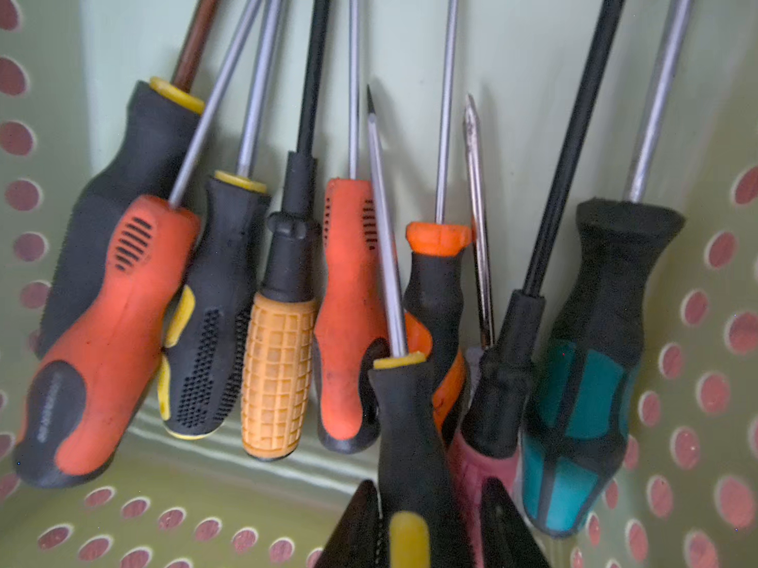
range to the black-and-yellow screwdriver at pixel [200, 378] from gripper tips	8.1 centimeters
